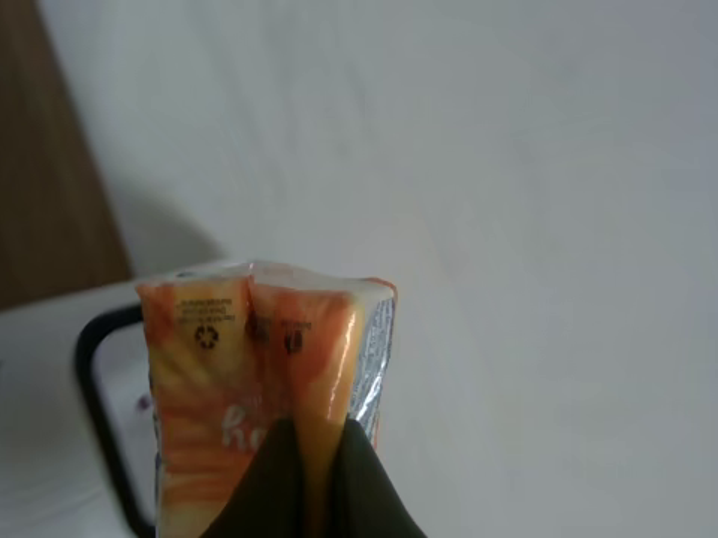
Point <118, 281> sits 24.8 centimeters from the camera.
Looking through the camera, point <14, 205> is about 20.1 centimeters away.
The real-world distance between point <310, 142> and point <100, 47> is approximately 13.4 centimeters.
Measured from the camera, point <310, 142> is 23.5 centimeters away.
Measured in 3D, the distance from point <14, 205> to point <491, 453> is 24.5 centimeters.
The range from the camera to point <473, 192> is 22.2 centimeters.
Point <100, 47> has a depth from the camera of 25.3 centimeters.
